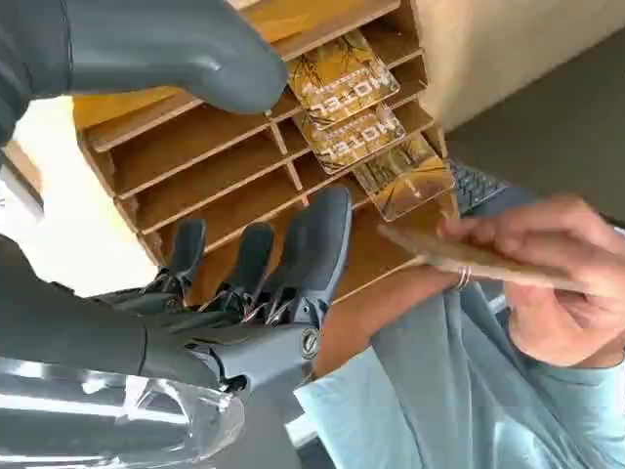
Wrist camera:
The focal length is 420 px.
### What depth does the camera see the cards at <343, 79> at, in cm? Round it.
26

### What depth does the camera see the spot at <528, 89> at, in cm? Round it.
47

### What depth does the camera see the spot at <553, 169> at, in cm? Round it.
32

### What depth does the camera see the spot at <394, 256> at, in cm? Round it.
32

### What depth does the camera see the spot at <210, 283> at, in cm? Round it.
31

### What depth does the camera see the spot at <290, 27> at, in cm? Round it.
25

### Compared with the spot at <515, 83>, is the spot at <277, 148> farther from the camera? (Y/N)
N

